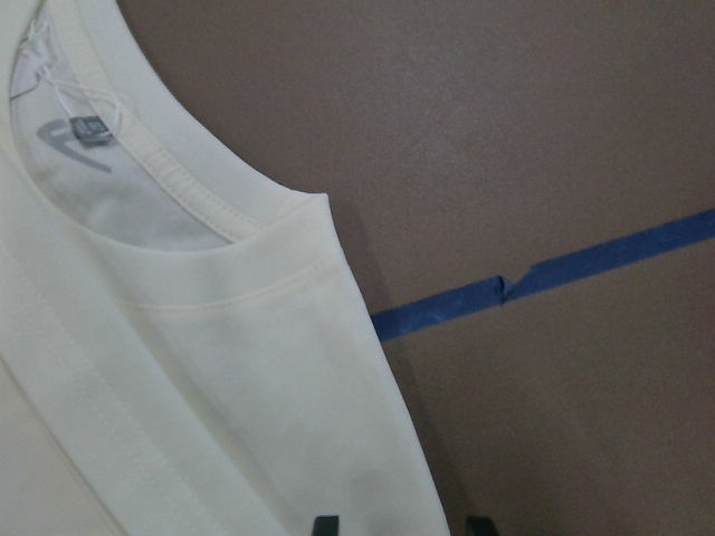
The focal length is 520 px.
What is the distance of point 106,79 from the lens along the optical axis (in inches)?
8.38

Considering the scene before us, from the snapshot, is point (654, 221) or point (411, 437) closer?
point (411, 437)

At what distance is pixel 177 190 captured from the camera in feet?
0.638

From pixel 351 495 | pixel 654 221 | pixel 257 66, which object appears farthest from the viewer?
pixel 257 66

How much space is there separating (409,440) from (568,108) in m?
0.138

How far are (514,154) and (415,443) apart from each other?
11.0 cm

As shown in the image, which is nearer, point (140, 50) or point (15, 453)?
point (15, 453)

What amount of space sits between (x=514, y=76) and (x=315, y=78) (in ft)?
0.259

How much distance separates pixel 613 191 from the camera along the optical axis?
7.42 inches

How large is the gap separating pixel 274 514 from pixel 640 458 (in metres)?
0.115

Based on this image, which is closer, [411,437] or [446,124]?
[411,437]

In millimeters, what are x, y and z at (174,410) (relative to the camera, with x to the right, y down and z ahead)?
(-61, 48, 170)

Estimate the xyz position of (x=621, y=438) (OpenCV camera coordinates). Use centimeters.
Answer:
(8.3, 5.4, 16.3)

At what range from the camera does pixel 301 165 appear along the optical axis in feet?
0.643

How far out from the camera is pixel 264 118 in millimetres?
203

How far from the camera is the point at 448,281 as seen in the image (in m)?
0.179

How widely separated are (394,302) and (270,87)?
101 mm

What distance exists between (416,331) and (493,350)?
0.086 feet

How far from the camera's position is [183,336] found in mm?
178

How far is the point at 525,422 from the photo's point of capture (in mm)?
165

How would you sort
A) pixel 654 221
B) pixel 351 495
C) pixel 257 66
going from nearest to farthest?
1. pixel 351 495
2. pixel 654 221
3. pixel 257 66

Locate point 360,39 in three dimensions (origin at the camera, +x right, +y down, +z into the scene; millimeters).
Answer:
(1, -93, 212)

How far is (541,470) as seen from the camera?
0.528 ft
